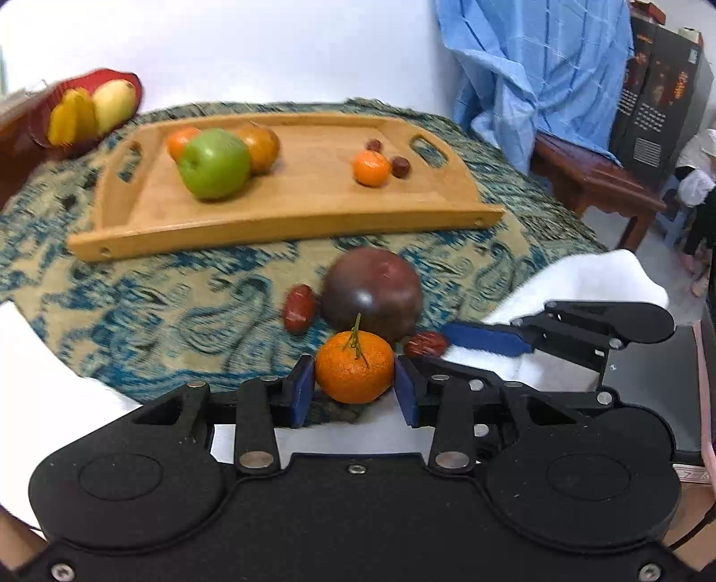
Hey, how wide's the stemmed mandarin at (354, 365)?
A. 3.5 centimeters
B. 10.4 centimeters
C. 6.0 centimeters
Answer: A. 3.5 centimeters
What depth does the camera see the stemmed mandarin at (354, 365) at?
A. 21.1 centimeters
B. 13.6 centimeters
Answer: B. 13.6 centimeters
